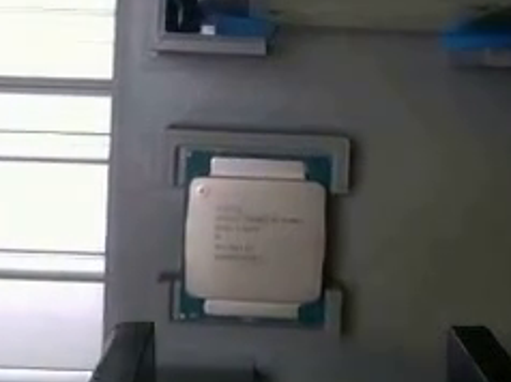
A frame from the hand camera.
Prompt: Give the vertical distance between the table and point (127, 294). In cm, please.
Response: Measured up from the table, point (127, 294) is at 0.0 centimetres.

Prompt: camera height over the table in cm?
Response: The camera is 27.3 centimetres above the table.

